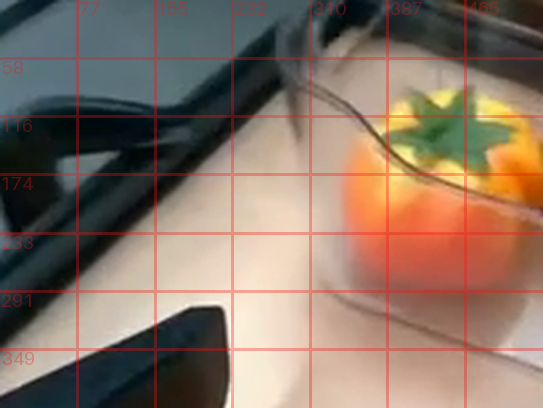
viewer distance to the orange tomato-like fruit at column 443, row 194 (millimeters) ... 294
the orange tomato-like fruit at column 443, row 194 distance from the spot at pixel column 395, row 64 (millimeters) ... 170
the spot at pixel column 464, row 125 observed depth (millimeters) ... 311
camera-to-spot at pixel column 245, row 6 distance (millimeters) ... 2103
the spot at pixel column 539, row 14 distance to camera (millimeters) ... 455
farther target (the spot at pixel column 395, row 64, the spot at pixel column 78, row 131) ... spot at pixel column 395, row 64
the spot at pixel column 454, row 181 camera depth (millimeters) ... 296
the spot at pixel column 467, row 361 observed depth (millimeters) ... 314
